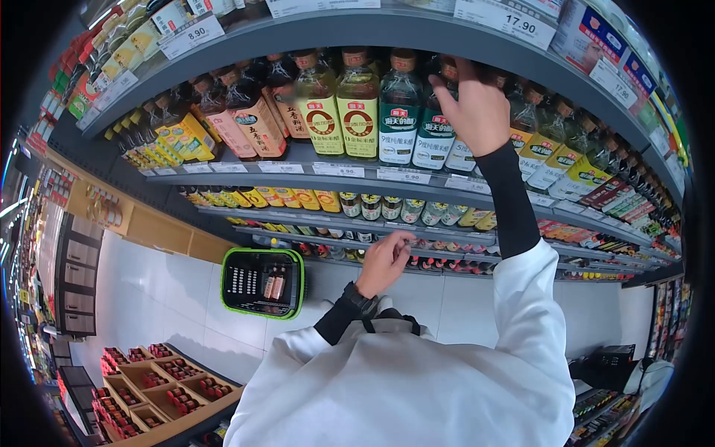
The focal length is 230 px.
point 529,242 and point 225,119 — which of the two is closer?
point 529,242

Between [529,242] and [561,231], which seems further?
[561,231]

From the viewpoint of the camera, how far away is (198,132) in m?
0.397

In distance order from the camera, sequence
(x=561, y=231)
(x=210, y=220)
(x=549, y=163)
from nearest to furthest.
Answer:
1. (x=549, y=163)
2. (x=561, y=231)
3. (x=210, y=220)

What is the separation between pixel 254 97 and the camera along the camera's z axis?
31.1 cm

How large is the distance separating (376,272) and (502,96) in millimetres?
347

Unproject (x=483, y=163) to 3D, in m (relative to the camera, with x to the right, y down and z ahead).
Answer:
(0.158, -0.081, 0.229)

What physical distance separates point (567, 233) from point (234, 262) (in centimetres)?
168.3

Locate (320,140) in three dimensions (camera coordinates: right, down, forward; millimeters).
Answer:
(-56, -168, 401)

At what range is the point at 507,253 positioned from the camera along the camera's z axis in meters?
0.288

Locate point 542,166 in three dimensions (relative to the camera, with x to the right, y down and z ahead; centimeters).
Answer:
(37.5, -12.7, 31.4)

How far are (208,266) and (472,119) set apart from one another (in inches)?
79.27

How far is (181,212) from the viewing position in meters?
0.773

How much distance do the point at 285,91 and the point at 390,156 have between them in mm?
228

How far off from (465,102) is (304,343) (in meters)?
0.463

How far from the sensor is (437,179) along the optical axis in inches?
17.31

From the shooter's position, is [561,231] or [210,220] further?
[210,220]

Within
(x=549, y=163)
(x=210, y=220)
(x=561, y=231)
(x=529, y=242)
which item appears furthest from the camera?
(x=210, y=220)

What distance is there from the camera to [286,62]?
0.926 ft

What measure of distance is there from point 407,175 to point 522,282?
0.278m

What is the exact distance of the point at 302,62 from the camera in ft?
0.804

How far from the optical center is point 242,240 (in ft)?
4.032

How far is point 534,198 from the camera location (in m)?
0.379
